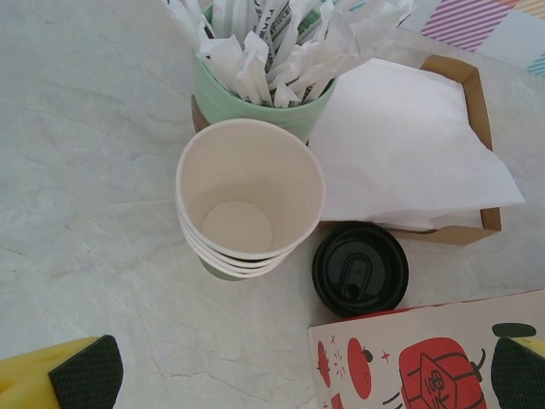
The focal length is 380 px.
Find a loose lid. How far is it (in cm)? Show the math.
Pixel: (359, 268)
Opposite edges: (312, 276), (406, 259)
Size in pixels = sqrt((406 - 312)^2 + (276 - 259)^2) = 96 px
True size: about 9.1 cm
Depth = focal length * true size / size in pixels = 380 * 9.1 / 96 = 36.0 cm
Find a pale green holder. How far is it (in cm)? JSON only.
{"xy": [217, 92], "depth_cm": 24.2}
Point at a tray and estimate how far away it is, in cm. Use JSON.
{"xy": [475, 98], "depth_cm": 44.9}
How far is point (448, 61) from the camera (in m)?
0.449
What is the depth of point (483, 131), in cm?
42.8
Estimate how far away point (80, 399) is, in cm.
7.9
